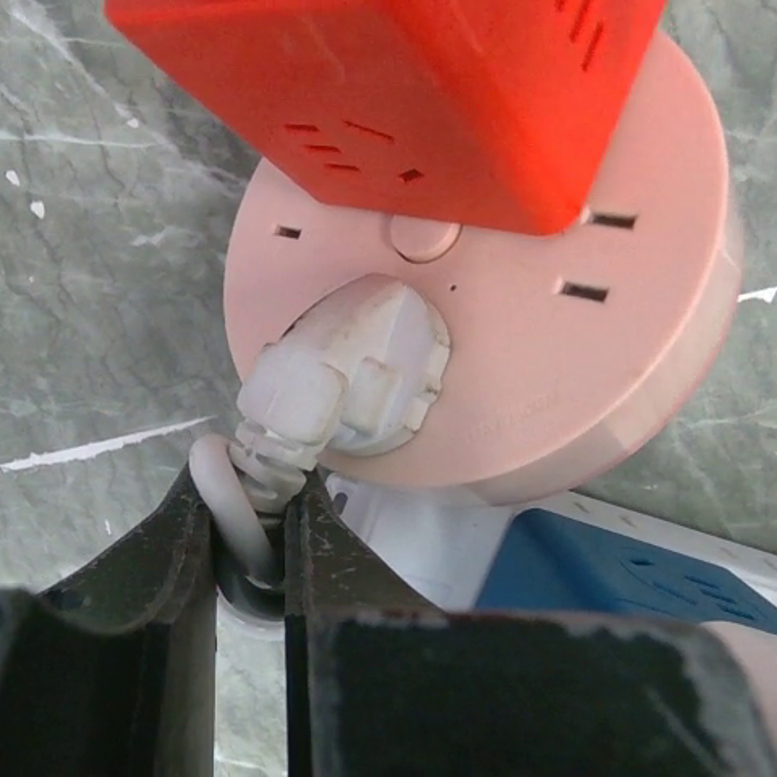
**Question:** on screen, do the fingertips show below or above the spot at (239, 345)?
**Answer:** below

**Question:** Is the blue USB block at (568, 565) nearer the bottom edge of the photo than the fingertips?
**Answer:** yes

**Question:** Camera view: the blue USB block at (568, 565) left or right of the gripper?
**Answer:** right

